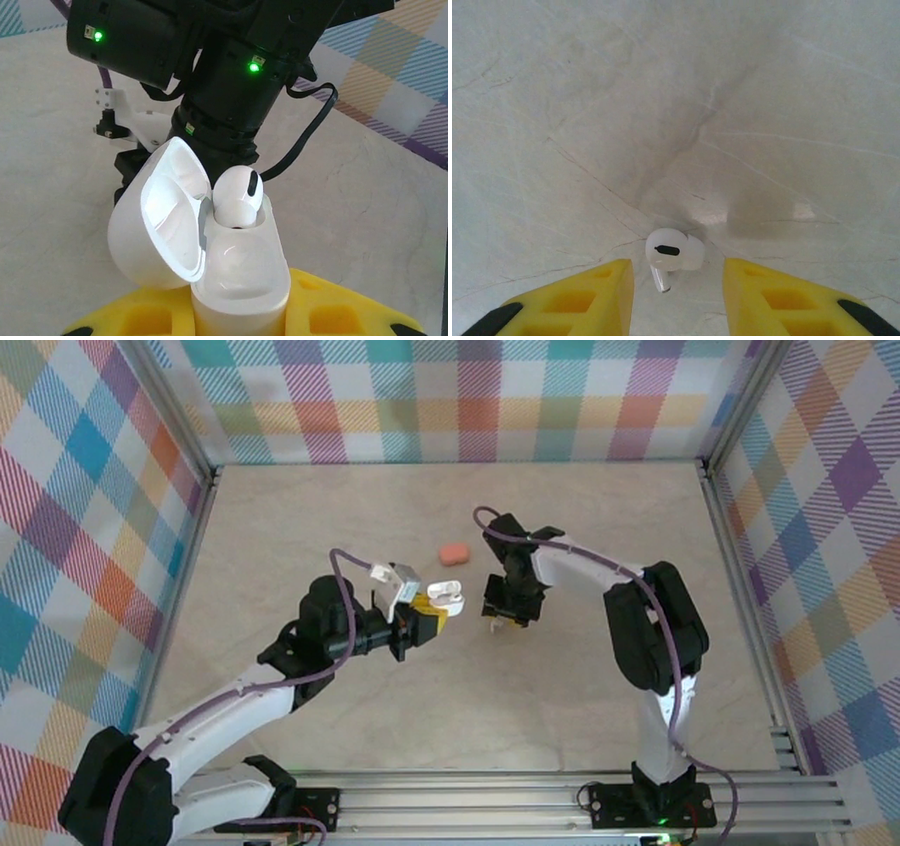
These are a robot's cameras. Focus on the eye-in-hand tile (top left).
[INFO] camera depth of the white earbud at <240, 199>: 3.6 inches
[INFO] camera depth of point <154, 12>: 6.9 inches
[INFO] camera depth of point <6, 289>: 10.6 inches
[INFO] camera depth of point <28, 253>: 11.5 inches
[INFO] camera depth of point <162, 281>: 2.5 inches
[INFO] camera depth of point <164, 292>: 2.9 inches
